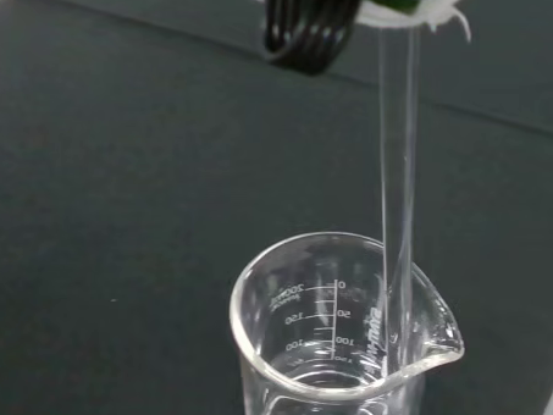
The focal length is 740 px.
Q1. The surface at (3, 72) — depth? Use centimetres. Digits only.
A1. 52.3

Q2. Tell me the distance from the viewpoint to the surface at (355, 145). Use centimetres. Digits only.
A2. 45.8

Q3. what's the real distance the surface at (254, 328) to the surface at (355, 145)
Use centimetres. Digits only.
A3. 21.4

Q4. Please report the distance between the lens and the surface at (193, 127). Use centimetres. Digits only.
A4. 47.5

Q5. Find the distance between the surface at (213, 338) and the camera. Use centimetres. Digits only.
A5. 35.4

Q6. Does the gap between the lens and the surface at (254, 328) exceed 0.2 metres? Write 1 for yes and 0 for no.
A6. 1

